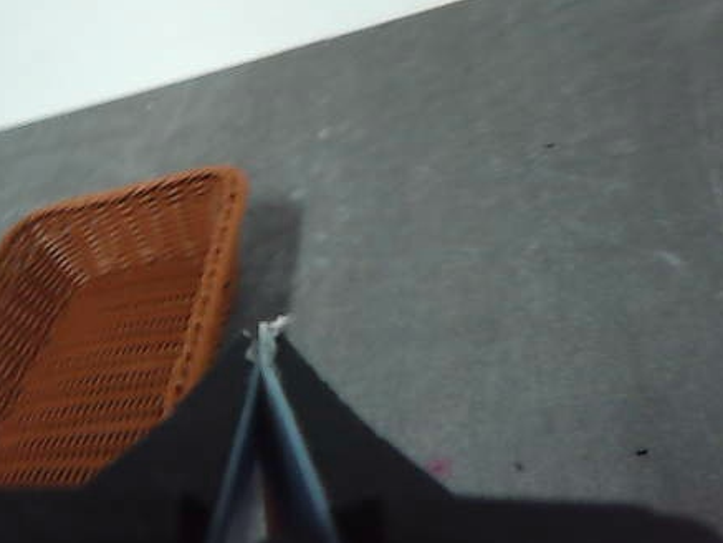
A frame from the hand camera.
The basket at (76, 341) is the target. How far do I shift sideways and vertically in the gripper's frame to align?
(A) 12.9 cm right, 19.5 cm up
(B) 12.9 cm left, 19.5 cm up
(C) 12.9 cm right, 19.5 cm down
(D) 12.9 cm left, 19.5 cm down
(D)
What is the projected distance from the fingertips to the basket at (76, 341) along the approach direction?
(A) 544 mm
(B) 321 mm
(B)
